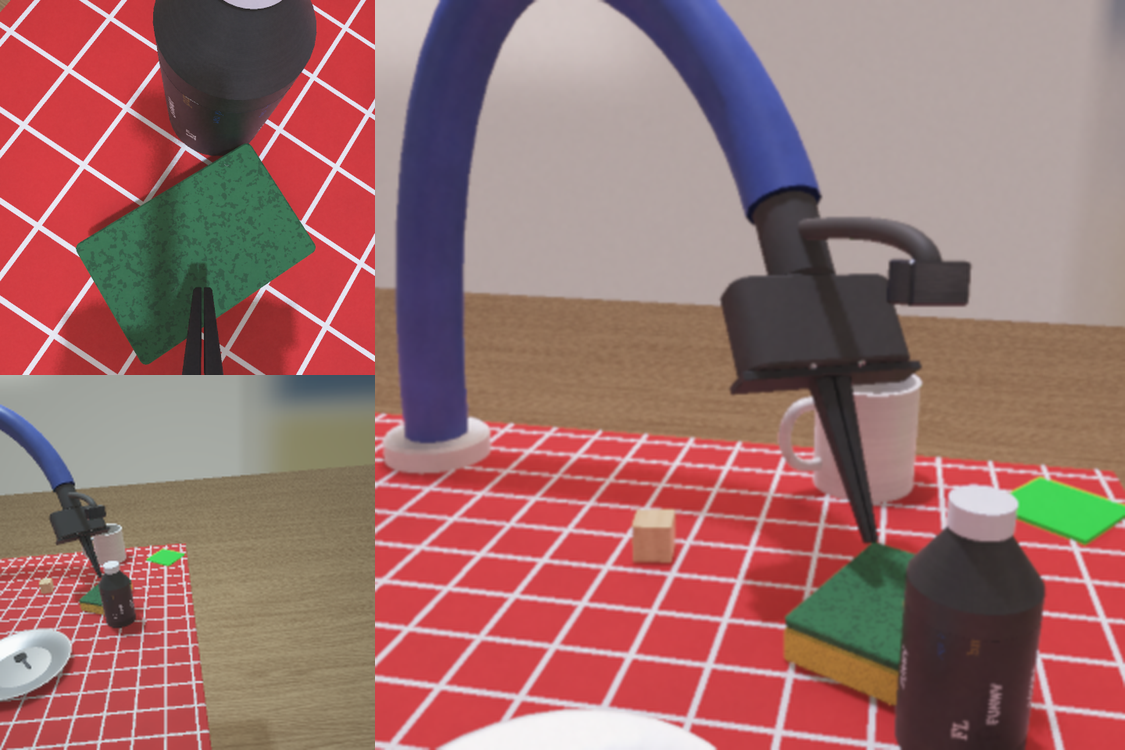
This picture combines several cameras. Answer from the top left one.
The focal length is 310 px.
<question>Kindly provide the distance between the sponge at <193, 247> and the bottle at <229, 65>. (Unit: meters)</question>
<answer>Estimated: 0.098 meters.</answer>
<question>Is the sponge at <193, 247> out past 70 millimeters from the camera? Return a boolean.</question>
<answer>true</answer>
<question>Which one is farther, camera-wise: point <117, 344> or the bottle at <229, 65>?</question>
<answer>Point <117, 344>.</answer>
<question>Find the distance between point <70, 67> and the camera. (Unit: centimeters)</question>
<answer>About 21.1 centimeters.</answer>
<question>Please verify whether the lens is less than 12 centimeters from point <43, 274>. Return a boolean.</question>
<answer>false</answer>
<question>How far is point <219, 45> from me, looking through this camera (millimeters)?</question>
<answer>The depth is 101 millimeters.</answer>
